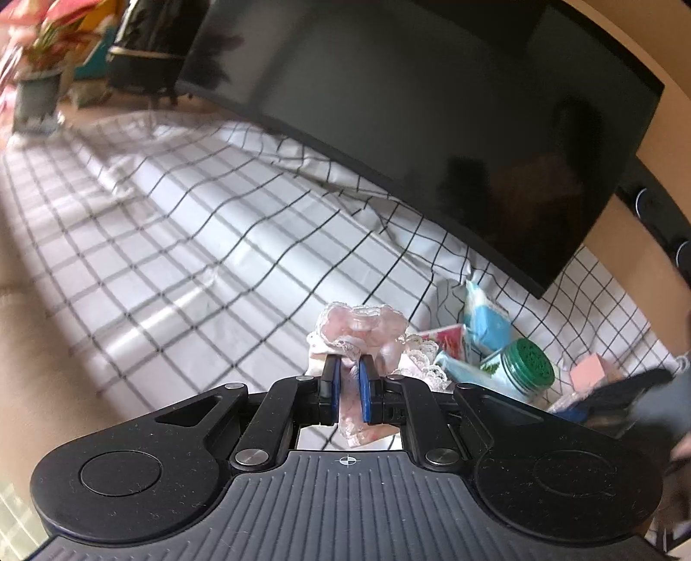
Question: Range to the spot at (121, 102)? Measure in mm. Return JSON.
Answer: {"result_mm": 443}

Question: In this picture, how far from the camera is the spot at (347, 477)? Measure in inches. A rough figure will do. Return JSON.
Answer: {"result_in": 2}

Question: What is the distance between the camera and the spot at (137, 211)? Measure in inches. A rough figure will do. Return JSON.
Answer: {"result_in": 12}

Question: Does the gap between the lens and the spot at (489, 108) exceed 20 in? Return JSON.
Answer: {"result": false}

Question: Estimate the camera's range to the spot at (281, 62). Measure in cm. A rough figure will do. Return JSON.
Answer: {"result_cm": 39}

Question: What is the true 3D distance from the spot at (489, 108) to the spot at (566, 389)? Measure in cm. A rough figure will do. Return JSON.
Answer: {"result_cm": 44}

